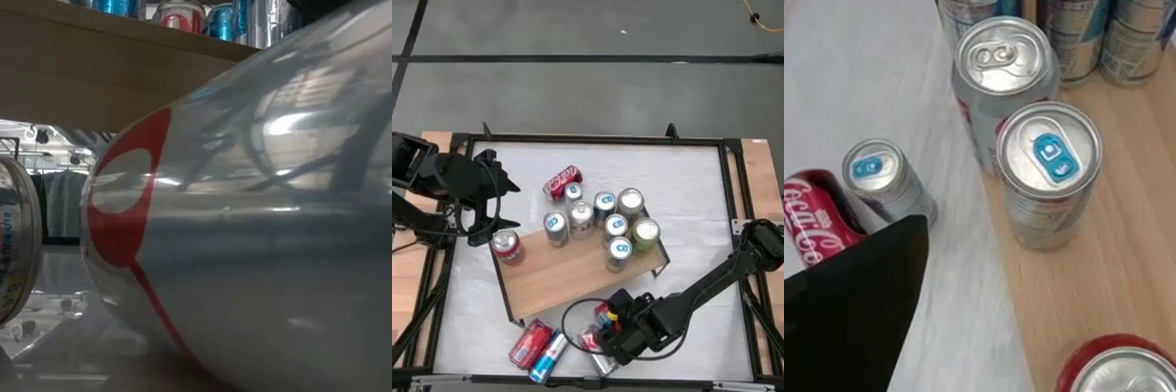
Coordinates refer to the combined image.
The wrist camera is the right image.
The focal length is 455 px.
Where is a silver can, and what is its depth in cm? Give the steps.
Location: (880, 178)
Edge pixels: (870, 207), (911, 166)
Size in the image = sqrt((911 - 870)**2 + (207 - 166)**2) = 58 px
Real size ~ 4.8 cm
Distance from the camera = focal length * real size / size in the image = 455 * 4.8 / 58 = 37.7 cm
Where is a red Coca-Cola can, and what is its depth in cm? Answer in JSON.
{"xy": [806, 206], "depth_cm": 43.3}
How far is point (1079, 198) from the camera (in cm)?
22.9
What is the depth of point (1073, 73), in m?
0.367
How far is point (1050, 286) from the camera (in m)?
0.325
